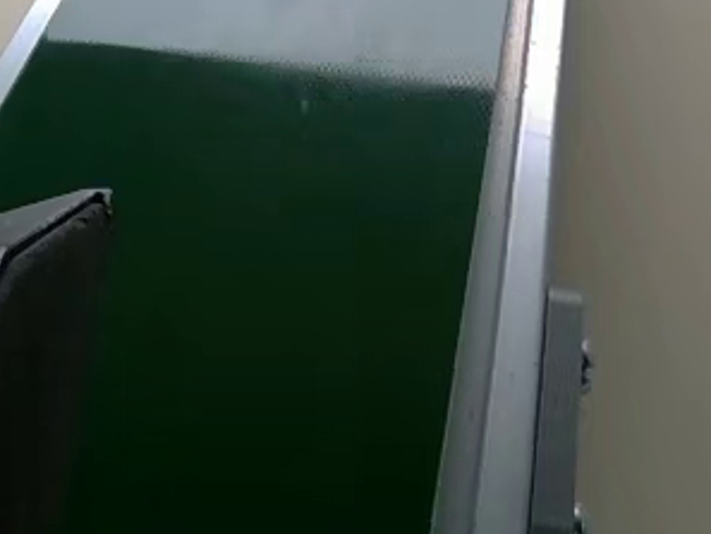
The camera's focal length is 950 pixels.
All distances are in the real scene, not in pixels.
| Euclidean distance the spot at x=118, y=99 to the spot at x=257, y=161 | 0.031 metres. |
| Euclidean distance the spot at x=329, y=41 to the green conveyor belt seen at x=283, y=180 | 0.031 metres. |
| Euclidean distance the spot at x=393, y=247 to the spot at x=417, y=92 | 0.031 metres. |
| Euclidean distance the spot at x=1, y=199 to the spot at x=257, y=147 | 0.043 metres. |
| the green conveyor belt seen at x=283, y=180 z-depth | 0.149 metres. |
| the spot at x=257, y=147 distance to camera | 0.154 metres. |
